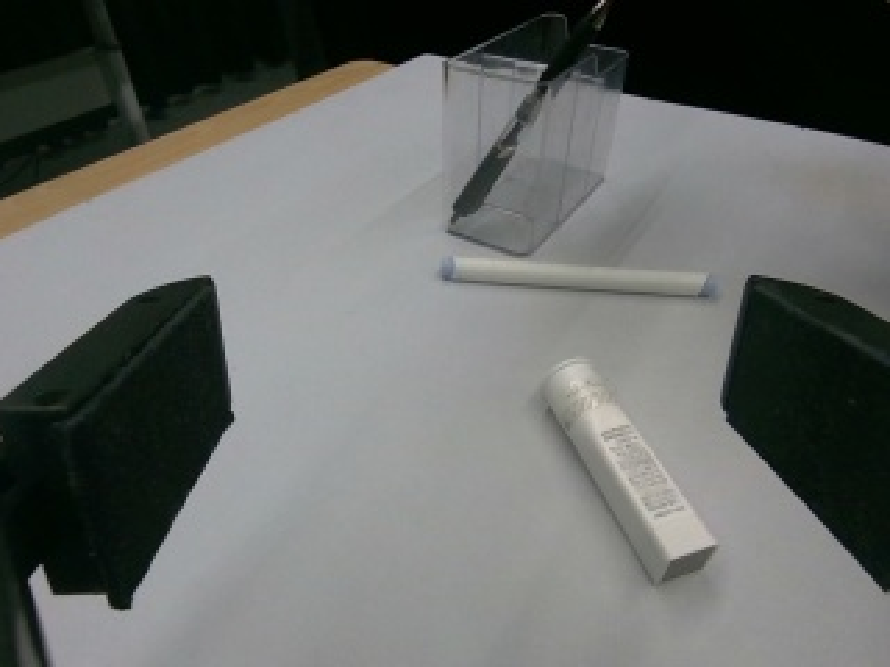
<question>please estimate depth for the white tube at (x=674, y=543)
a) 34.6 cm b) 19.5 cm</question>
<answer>b</answer>
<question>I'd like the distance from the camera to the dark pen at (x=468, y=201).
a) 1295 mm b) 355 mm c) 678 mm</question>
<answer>b</answer>
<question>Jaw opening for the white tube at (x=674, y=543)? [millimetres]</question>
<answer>22 mm</answer>
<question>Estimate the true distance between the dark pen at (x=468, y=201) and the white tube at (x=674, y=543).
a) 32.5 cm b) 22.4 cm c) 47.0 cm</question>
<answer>b</answer>
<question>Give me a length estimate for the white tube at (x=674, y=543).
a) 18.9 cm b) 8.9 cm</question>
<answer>b</answer>
